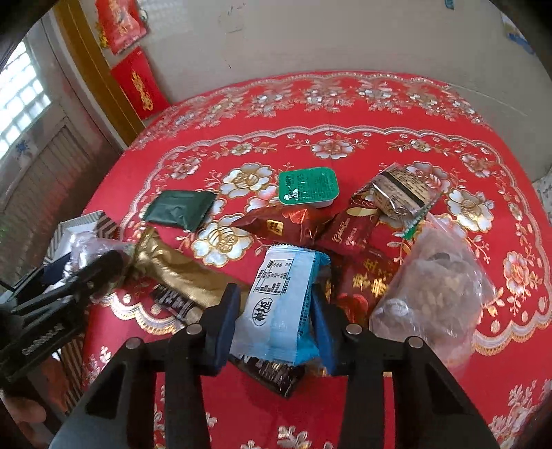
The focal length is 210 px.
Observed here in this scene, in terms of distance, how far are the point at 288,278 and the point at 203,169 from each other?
0.211 m

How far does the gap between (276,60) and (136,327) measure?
60.5 cm

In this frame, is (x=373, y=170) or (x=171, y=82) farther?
(x=171, y=82)

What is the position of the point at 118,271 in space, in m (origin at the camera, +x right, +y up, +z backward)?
(-0.118, -0.029, -0.128)

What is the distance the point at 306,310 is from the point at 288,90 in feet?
1.373

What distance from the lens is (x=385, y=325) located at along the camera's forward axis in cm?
9.0

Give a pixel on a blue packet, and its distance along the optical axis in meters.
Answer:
[279, 304], 0.103 meters

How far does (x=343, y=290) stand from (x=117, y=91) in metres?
0.859

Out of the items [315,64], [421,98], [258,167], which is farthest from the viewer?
[315,64]

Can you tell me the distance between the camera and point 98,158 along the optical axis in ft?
1.656

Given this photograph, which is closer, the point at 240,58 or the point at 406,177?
the point at 406,177

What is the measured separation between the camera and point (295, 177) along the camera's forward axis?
7.56 inches

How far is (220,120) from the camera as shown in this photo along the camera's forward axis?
0.343m

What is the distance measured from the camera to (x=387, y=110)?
259mm

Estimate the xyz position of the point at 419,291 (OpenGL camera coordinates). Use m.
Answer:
(0.076, -0.030, -0.089)

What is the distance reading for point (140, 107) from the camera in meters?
0.547

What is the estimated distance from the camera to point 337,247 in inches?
5.23

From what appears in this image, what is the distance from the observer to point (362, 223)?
0.478 ft
